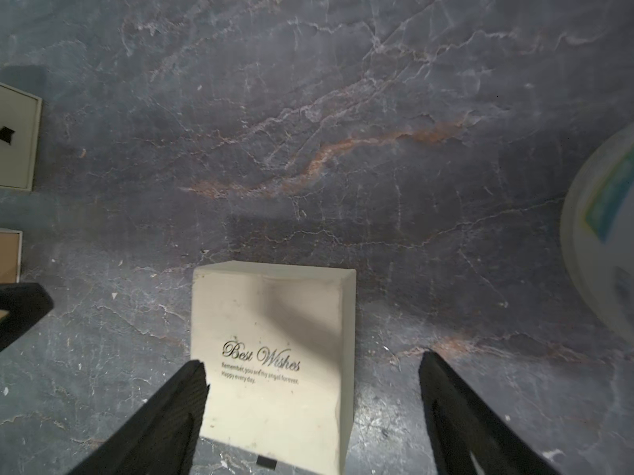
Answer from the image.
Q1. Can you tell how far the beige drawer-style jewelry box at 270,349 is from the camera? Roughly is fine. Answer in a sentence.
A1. It's roughly 123 millimetres from the lens.

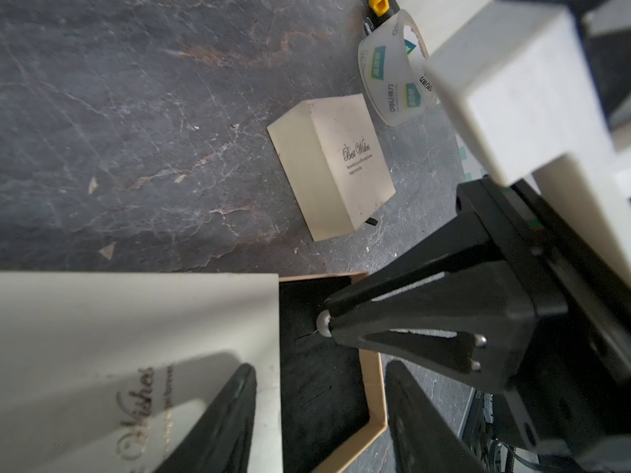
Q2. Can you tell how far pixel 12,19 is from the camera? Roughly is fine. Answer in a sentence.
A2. It's roughly 93 millimetres from the lens.

